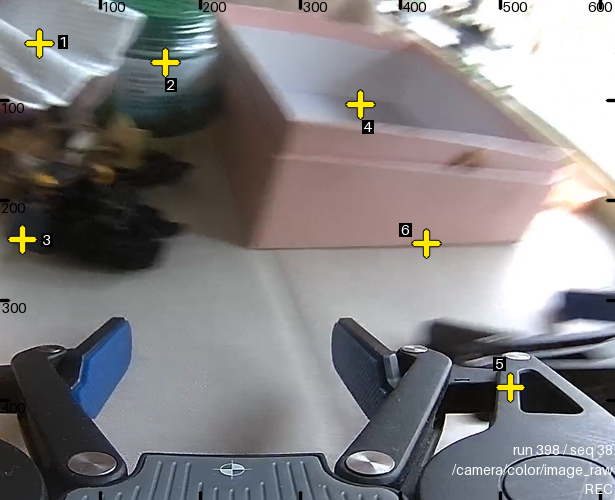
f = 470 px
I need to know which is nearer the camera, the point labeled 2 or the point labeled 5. the point labeled 5
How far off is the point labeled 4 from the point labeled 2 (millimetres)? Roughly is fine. approximately 222 millimetres
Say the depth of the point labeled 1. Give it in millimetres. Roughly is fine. approximately 167 millimetres
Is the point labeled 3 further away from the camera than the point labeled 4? nope
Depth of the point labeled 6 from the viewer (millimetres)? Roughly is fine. approximately 266 millimetres
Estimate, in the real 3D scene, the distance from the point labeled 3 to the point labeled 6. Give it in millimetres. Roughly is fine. approximately 208 millimetres
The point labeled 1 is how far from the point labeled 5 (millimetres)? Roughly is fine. approximately 212 millimetres
